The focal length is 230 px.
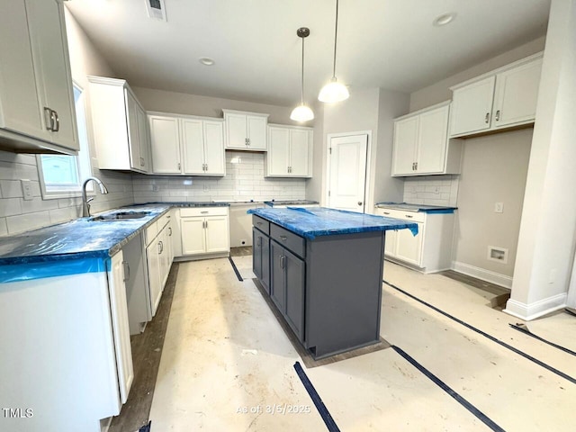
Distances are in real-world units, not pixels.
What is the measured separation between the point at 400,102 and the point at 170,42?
11.2 feet

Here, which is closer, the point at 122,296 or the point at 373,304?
the point at 122,296

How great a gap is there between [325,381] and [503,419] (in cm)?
92

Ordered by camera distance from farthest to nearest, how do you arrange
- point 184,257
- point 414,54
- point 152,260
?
point 184,257 → point 414,54 → point 152,260

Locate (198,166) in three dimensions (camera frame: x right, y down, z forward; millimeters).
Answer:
(-1496, -819, 3861)

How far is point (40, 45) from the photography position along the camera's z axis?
1.23 m

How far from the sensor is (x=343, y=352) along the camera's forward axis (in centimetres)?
171

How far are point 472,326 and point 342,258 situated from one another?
1.46m

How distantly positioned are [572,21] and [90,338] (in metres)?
3.87

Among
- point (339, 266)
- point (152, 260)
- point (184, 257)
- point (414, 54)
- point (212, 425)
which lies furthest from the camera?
point (184, 257)

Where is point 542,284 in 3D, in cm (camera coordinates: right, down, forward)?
(241, 65, 220)

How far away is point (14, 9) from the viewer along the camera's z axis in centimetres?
106

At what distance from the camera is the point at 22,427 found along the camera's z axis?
1.00 metres

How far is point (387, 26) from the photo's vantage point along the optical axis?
7.62 feet

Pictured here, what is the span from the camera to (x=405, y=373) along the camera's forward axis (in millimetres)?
1517

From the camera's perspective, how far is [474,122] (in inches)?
108

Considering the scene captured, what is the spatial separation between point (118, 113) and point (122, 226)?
174 centimetres

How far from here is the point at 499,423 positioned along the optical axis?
46.7 inches

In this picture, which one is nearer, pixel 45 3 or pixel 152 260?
pixel 45 3

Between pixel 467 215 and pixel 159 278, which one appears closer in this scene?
pixel 159 278

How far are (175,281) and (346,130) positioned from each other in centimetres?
353

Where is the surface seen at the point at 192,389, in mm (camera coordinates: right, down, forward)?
(-577, 1042, 1391)

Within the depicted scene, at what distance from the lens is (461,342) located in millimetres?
1807
